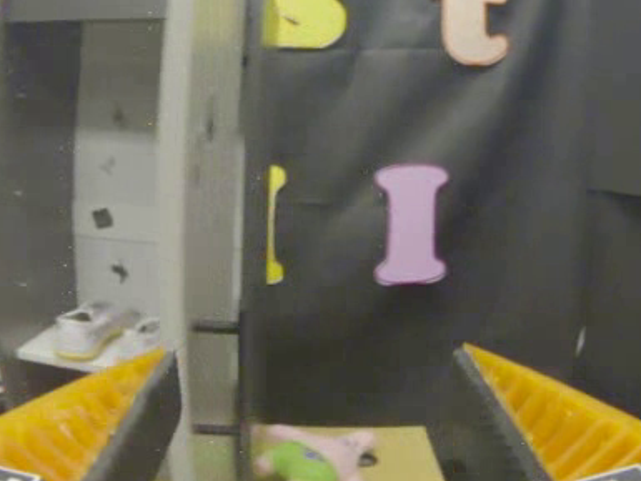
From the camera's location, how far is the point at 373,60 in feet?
3.60

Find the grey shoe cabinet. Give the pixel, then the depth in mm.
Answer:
(60, 172), 882 mm

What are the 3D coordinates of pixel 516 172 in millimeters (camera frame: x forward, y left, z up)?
(1129, -437, 161)

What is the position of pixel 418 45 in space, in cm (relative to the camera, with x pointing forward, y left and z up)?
(108.5, -21.9, 48.0)

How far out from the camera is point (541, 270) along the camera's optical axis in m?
1.16

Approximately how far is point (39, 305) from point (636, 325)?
1.18 m

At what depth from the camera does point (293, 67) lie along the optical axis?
1.11 m

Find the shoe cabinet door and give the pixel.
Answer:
(203, 240)

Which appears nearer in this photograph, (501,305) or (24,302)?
(24,302)

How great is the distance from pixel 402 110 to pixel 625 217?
0.57 m

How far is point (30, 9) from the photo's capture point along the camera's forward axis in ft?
2.02

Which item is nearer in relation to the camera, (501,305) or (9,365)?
(9,365)

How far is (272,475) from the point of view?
982 mm

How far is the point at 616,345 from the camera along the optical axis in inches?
41.86

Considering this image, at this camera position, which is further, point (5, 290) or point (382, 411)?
point (382, 411)

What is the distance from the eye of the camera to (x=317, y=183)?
45.63 inches

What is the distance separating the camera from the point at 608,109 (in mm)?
1011

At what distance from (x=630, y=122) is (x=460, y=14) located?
46.5cm

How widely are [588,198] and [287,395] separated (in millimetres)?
883
